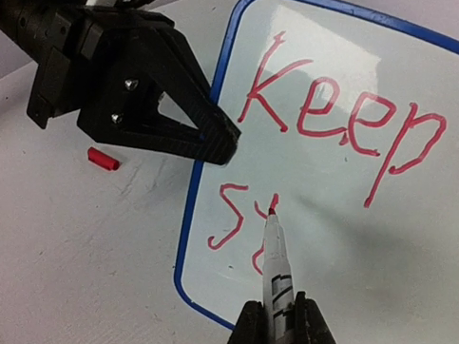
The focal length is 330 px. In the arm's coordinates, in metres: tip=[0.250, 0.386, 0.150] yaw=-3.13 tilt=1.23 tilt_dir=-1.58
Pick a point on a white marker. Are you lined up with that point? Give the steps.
White marker: at (277, 278)
Spot straight below the gripper: (285, 315)
Offset right in the picture ≈ -0.002 m
Offset up in the picture ≈ 0.011 m
Picture right, in the arm's axes = (cos(yaw), sin(yaw)) = (cos(-3.13), sin(-3.13)) = (-1.000, -0.012)
Picture up, in the arm's axes = (-sin(yaw), cos(yaw)) = (0.012, -1.000)
Move = offset right × picture right + offset up × picture up = -0.002 × (-1.000, -0.012) + 0.011 × (0.012, -1.000) = (0.002, -0.011) m
New position = tip + move = (0.250, 0.386) + (0.002, -0.011) = (0.252, 0.375) m
Distance to move = √(0.002² + (-0.011)²) = 0.011 m
Lined up (within 0.02 m)? 0.011 < 0.02, so yes
